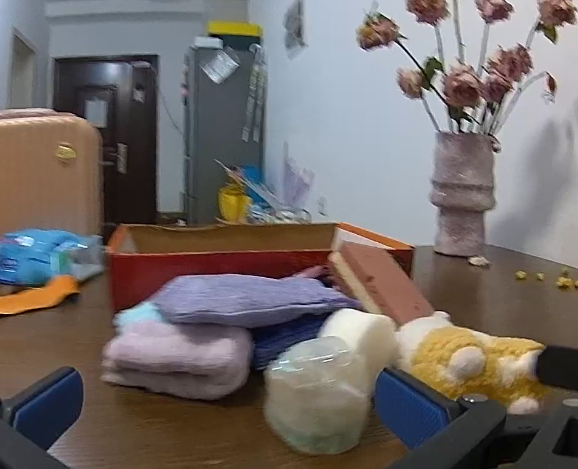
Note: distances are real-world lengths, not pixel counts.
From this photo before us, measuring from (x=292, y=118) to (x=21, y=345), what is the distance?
244.2 cm

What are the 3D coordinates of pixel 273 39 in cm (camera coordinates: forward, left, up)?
(295.8, 7.7, 133.7)

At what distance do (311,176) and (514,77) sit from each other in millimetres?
1655

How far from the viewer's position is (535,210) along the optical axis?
35.91 inches

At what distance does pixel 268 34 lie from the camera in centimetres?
309.3

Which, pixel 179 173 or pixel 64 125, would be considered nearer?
pixel 64 125

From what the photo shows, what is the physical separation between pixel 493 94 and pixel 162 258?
0.640 meters

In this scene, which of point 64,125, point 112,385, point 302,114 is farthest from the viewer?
point 302,114

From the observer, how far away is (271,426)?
10.17 inches

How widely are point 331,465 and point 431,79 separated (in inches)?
27.79

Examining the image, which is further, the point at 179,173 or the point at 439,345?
the point at 179,173

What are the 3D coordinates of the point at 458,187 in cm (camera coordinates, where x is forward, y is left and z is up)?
(82.4, -32.0, 8.9)

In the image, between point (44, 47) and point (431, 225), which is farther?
point (44, 47)

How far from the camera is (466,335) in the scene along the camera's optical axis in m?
0.265

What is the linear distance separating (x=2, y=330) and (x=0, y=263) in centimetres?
19.2

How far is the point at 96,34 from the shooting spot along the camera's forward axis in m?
4.286

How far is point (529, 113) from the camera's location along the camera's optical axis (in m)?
0.907

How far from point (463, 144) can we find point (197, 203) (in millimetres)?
2628

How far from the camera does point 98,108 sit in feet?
14.560

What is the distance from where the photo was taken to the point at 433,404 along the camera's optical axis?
0.349ft

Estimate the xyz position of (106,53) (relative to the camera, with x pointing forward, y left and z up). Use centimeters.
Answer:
(436.4, 189.0, 196.4)

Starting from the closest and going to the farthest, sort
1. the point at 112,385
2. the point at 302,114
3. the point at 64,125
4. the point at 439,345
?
the point at 439,345 < the point at 112,385 < the point at 64,125 < the point at 302,114

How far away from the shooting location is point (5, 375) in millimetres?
285
